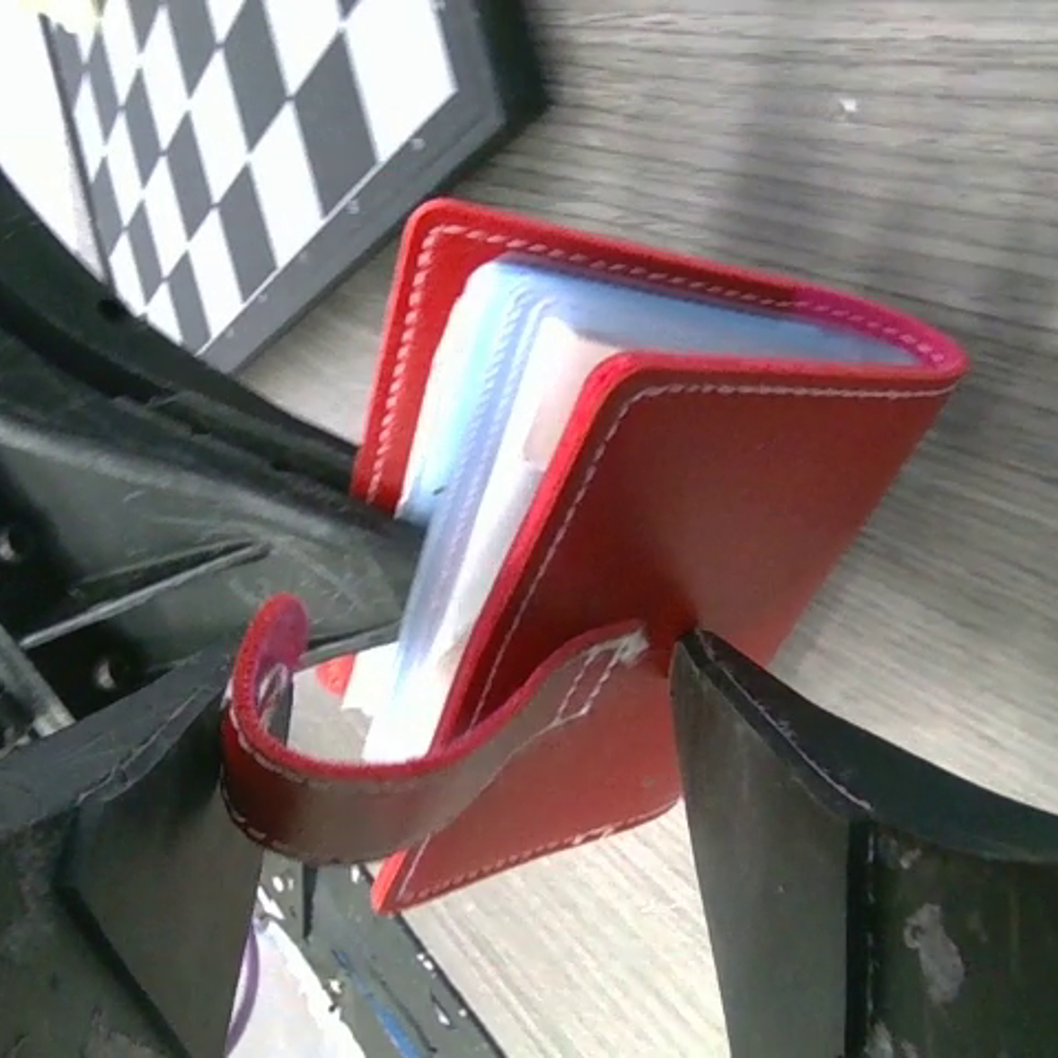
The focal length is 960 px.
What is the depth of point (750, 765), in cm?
10.3
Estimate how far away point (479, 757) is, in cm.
11.8
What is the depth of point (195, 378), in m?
0.172
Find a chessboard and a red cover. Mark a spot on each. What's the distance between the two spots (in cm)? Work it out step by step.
Chessboard: pixel (276, 120), depth ≈ 26.9 cm
Red cover: pixel (724, 468), depth ≈ 11.8 cm
Offset across the image ≈ 14.2 cm
Depth offset = 26.9 − 11.8 = 15.1 cm
Total distance = √(offset across the image² + depth offset²) = √(14.2² + 15.1²) = 20.7 cm
